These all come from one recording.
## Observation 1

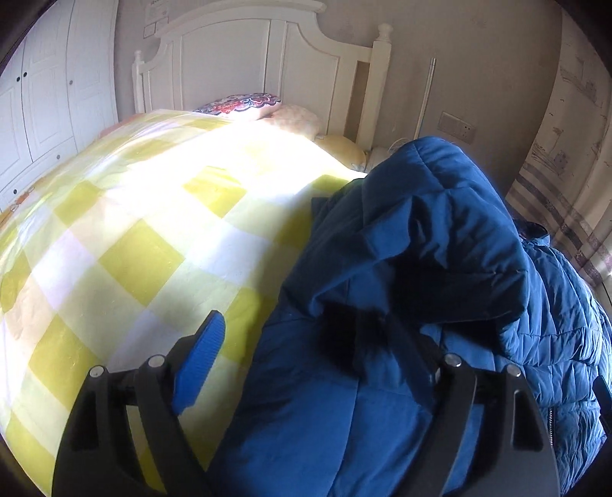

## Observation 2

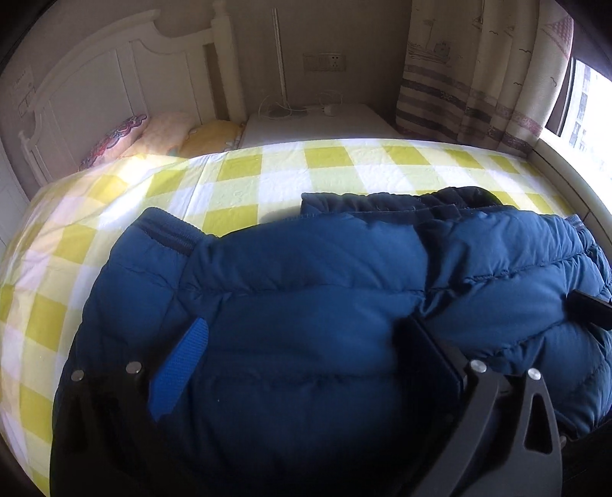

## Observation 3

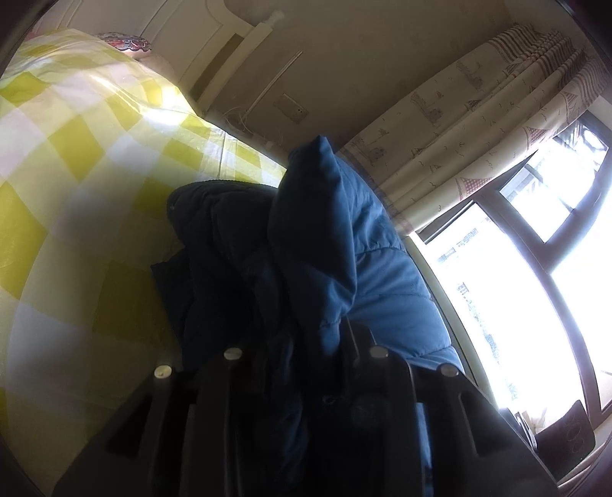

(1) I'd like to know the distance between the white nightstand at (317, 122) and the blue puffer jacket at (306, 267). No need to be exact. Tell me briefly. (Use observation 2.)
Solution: My estimate is 757mm.
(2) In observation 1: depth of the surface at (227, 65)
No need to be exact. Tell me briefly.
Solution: The depth is 821mm.
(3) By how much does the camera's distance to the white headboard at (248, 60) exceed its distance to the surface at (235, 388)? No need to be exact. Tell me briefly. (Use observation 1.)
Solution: About 670mm further away.
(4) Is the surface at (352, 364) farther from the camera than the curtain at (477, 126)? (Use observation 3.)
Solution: No
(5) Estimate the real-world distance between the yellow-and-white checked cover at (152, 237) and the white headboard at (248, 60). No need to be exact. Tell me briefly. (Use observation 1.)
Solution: I get 1062mm.
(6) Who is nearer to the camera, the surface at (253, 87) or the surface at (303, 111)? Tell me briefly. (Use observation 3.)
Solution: Closer: the surface at (253, 87)
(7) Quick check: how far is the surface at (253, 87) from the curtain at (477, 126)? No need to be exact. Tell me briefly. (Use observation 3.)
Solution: Around 983mm, point to point.
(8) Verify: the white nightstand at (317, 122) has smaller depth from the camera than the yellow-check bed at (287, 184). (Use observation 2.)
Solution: No
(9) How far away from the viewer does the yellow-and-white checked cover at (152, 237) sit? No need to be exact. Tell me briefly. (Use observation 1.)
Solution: The yellow-and-white checked cover at (152, 237) sits about 170mm away.
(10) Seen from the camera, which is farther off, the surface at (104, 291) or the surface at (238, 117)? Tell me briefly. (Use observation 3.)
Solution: The surface at (238, 117).
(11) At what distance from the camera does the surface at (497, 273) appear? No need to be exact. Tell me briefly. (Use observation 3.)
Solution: 832mm.
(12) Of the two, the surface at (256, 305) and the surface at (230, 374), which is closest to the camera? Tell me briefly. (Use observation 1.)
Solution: The surface at (230, 374) is closer to the camera.
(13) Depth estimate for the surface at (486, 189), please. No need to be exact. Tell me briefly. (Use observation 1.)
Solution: The camera is 105mm from the surface at (486, 189).
